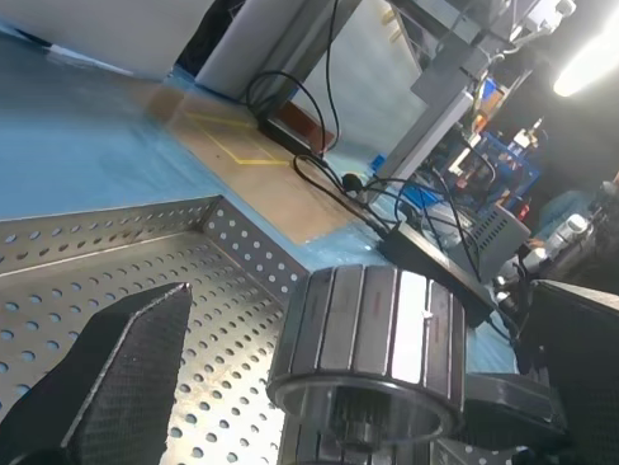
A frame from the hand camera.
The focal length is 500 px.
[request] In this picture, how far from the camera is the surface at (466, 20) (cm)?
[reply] ~91.9 cm.
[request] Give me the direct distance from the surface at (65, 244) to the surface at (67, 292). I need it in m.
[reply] ~0.038 m.
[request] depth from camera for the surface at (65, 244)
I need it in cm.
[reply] ~28.8 cm.
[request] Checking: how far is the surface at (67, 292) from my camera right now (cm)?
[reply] ~26.3 cm.
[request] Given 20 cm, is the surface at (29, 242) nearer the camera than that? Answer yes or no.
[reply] No.
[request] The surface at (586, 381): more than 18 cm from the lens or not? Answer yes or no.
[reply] No.
